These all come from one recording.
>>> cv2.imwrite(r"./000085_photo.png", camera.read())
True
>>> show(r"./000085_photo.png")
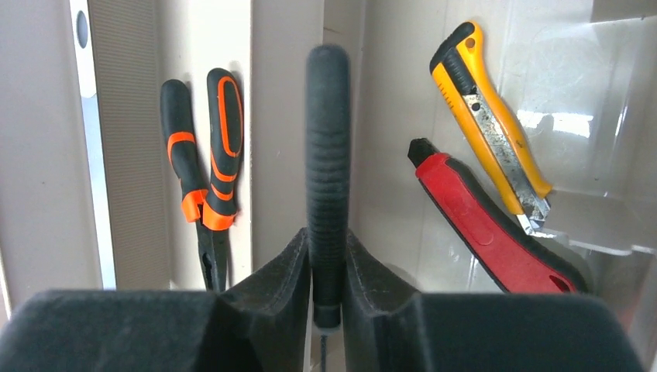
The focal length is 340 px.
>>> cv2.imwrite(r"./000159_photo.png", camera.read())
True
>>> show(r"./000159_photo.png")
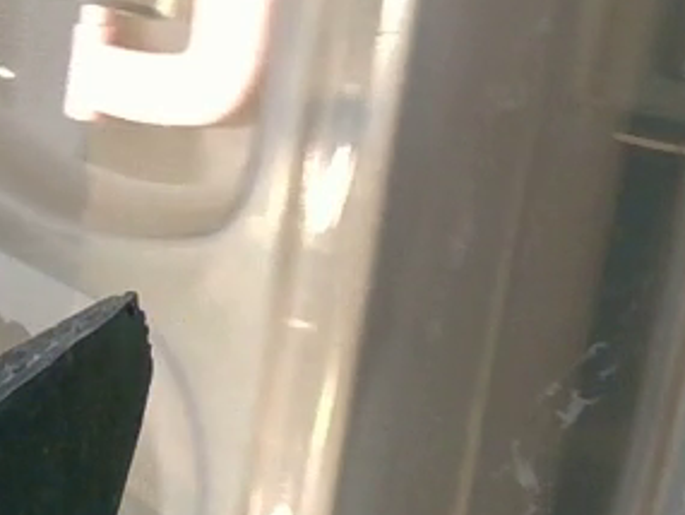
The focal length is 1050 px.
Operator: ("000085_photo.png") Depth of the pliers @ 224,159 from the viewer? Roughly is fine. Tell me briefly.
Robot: The z-distance from the camera to the pliers @ 224,159 is 0.20 meters.
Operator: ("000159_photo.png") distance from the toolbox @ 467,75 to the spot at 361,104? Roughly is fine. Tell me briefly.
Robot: Measured point to point, the toolbox @ 467,75 and the spot at 361,104 are 0.02 meters apart.
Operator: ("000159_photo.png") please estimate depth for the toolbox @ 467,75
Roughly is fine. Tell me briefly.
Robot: Looking through the camera, the toolbox @ 467,75 is about 0.19 meters away.
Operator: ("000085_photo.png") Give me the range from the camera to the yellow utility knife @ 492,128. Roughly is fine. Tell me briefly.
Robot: The distance between the lens and the yellow utility knife @ 492,128 is 0.21 meters.
